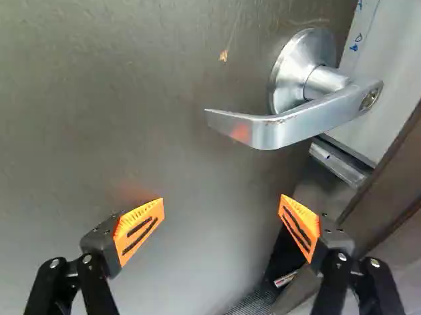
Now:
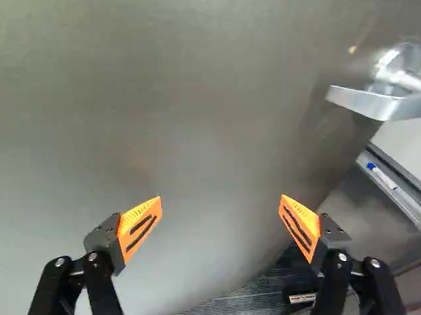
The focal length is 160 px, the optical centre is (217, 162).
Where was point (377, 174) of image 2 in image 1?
[313, 148]
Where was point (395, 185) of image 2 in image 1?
[329, 154]
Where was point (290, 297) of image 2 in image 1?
[275, 282]
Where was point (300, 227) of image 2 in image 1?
on the gripper
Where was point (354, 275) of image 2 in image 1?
on the gripper
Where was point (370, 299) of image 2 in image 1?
on the gripper
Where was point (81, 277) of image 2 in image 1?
on the gripper
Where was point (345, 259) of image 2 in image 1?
on the gripper
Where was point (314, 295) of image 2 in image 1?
[295, 273]
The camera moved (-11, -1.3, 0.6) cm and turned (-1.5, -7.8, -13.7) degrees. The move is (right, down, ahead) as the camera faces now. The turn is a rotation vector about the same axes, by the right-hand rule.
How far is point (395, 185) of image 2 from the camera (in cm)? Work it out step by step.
In image 1: (329, 154)
Lens distortion: too large to triangulate
Estimated depth ≈ 49.5 cm
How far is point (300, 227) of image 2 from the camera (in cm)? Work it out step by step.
In image 1: it moves with the camera, so can't triangulate
Estimated depth ≈ 13.9 cm
